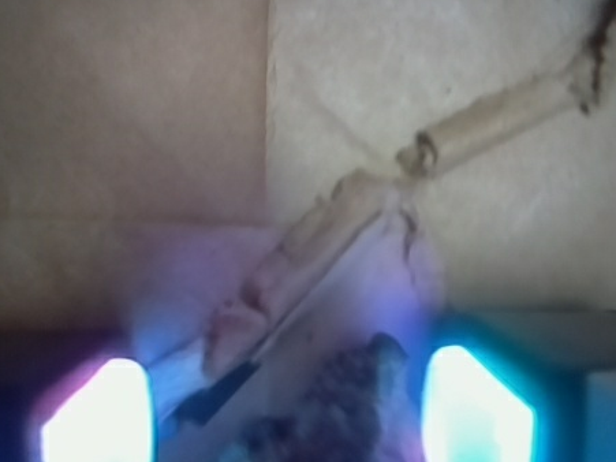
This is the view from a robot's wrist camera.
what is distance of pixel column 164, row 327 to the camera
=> 6.2 centimetres
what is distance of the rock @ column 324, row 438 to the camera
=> 6.6 centimetres
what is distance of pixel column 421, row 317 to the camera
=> 6.6 centimetres
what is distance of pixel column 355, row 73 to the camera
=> 6.1 centimetres
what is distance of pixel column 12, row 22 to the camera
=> 5.4 centimetres
